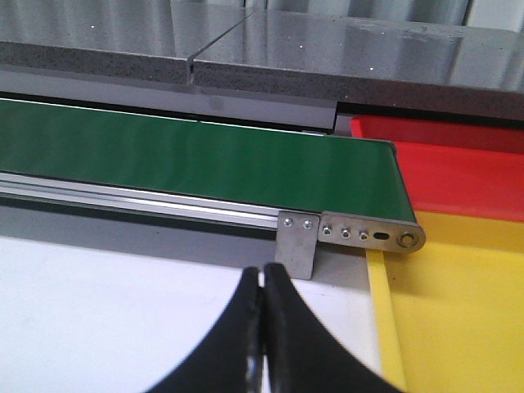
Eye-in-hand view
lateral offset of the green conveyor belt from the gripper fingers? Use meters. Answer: 0.03 metres right
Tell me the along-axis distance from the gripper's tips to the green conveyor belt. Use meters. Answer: about 0.25 metres
